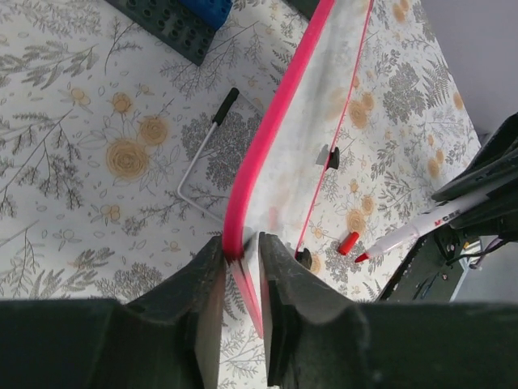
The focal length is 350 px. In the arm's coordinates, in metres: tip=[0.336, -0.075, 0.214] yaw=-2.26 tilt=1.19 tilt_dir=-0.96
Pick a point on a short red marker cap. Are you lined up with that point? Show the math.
Short red marker cap: at (348, 243)
Going straight down, the gripper lands at: (125, 261)
Error right in the image ~ 0.294 m
Error up in the image ~ 0.033 m
Image right, in the arm's axes = (cos(yaw), sin(yaw)) = (cos(-2.26), sin(-2.26)) = (-0.636, -0.772)
Image up, in the arm's axes = (-sin(yaw), cos(yaw)) = (0.772, -0.636)
Move = error right * image right + error up * image up = 0.294 * (-0.636, -0.772) + 0.033 * (0.772, -0.636) = (-0.162, -0.248) m
New position = tip + move = (0.336, -0.075) + (-0.162, -0.248) = (0.174, -0.323) m
Length of the move = sqrt((-0.162)**2 + (-0.248)**2) = 0.296 m
Lined up (within 0.02 m)? 0.296 >= 0.02, so no
